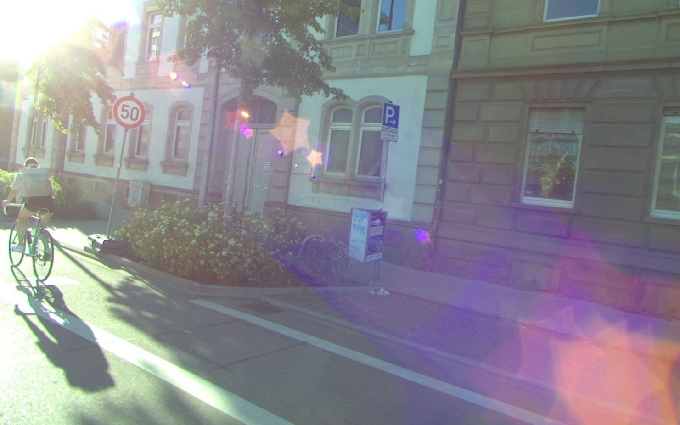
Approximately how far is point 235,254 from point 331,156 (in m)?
5.85

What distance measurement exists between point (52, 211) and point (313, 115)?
767 centimetres

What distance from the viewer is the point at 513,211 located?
9.33 m

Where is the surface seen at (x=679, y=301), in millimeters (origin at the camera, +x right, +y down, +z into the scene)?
(5823, 1468, 7705)

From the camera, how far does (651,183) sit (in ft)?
26.4

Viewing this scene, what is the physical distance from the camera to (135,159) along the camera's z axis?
17807 millimetres

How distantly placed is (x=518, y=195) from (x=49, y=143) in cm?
2119

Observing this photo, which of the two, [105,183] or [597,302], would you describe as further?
[105,183]

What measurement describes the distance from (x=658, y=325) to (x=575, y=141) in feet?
11.8

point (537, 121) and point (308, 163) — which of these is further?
point (308, 163)

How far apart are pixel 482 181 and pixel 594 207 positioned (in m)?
2.21

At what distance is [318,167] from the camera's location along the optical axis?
12431 mm

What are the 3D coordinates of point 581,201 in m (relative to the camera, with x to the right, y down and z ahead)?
(4.64, -0.20, 8.64)

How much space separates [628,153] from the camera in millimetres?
8196

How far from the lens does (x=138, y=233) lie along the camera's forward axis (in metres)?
8.07

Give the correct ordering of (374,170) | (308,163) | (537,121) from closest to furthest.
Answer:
(537,121)
(374,170)
(308,163)

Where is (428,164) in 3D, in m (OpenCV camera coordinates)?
(2.05, -1.08, 10.45)

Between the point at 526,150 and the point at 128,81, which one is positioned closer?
the point at 526,150

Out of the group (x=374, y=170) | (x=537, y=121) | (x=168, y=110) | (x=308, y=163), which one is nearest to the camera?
(x=537, y=121)

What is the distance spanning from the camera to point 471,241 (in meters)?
9.73

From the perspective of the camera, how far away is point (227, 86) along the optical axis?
1466 cm

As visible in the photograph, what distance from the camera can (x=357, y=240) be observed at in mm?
8308

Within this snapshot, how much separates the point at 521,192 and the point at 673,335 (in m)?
3.67
